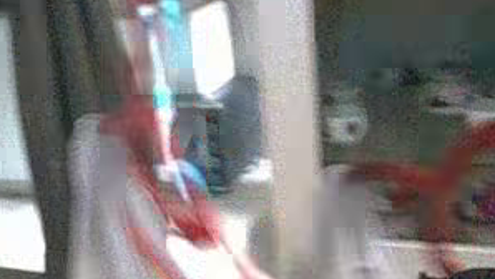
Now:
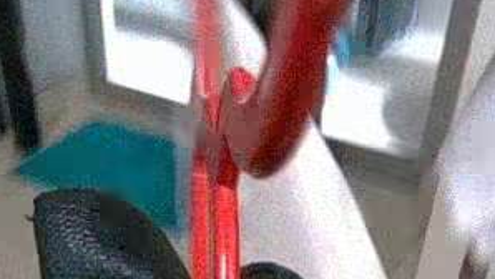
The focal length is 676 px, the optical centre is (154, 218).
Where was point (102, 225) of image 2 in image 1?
on the gripper
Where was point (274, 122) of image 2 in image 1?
on the gripper
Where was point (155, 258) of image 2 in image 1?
on the gripper
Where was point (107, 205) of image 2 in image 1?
on the gripper
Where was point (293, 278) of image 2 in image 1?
on the gripper
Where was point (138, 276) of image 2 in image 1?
on the gripper
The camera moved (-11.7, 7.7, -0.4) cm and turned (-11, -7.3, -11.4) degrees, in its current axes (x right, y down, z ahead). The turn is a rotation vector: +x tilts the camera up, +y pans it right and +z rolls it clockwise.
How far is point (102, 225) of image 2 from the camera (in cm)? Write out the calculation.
Match in image 1: it moves with the camera, so can't triangulate
Depth ~ 9.1 cm
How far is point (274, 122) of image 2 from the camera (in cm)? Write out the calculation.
Match in image 1: it moves with the camera, so can't triangulate
Depth ~ 6.3 cm
